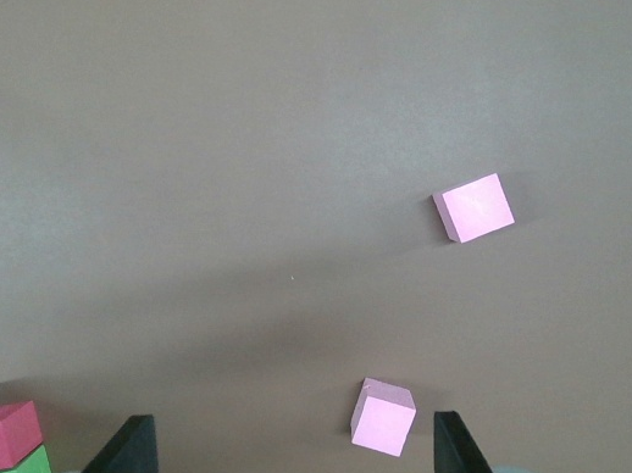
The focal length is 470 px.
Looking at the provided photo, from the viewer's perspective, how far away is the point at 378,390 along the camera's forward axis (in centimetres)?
56.5

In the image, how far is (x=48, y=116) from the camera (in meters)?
0.60

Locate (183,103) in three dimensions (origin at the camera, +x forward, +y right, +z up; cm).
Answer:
(58.4, -16.2, 16.3)

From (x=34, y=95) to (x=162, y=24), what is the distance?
0.606ft

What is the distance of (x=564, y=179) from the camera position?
560 mm

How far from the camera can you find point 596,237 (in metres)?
0.56

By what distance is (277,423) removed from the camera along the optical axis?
0.61m

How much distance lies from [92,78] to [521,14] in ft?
1.71

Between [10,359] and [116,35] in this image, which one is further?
[10,359]

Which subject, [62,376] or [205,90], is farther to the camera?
[62,376]

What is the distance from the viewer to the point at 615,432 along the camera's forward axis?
0.58 meters

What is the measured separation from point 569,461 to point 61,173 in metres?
0.74

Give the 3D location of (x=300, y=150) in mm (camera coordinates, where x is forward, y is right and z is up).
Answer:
(579, -18, 105)

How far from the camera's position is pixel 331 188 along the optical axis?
0.58 m

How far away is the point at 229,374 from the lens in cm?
60.9

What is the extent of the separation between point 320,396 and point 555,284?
327 mm

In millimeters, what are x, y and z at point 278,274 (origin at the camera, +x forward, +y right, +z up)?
(594, -46, -48)

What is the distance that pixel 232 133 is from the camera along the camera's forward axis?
0.58 m

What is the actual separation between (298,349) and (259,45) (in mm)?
377

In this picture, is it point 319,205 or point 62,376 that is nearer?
point 319,205

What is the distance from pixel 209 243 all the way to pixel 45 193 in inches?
8.62
